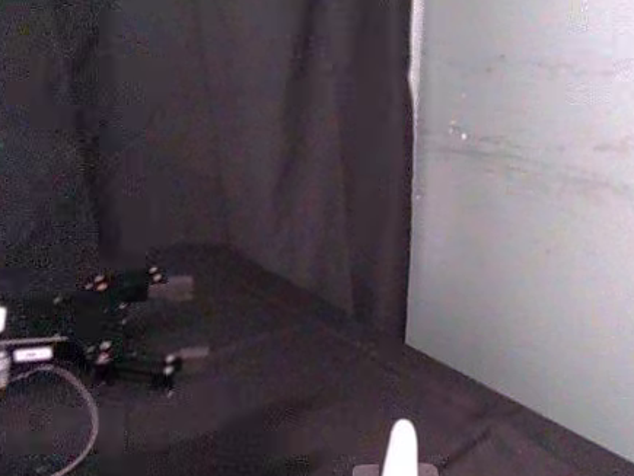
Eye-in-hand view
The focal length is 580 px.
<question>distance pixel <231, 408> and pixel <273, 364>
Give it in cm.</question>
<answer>roughly 8.1 centimetres</answer>
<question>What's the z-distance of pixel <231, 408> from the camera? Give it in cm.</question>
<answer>Its depth is about 51.4 centimetres.</answer>
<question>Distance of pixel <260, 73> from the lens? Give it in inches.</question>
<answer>It's roughly 34.5 inches from the lens.</answer>
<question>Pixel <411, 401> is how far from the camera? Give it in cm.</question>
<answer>Depth: 51.5 centimetres.</answer>
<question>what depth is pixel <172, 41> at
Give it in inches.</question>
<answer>It's about 32.1 inches away.</answer>
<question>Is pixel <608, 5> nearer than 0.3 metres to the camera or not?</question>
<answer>No.</answer>
